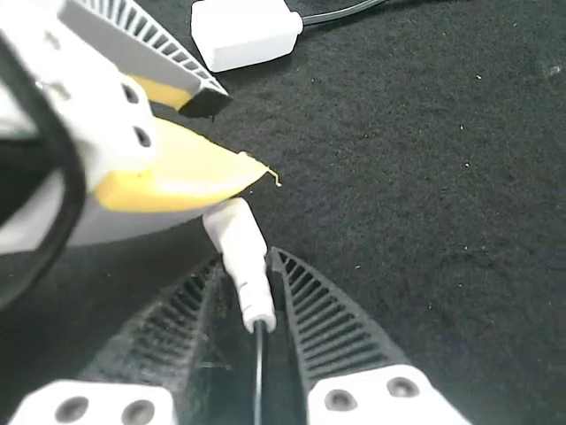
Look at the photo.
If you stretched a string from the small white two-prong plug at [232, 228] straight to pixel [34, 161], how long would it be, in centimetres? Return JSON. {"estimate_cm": 7}
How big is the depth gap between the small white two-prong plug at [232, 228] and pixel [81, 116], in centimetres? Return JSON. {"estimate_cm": 6}
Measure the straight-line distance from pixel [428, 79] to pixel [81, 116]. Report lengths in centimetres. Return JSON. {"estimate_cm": 21}
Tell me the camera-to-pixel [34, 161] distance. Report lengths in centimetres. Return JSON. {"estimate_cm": 6}
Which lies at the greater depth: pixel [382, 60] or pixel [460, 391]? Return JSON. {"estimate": "pixel [382, 60]"}
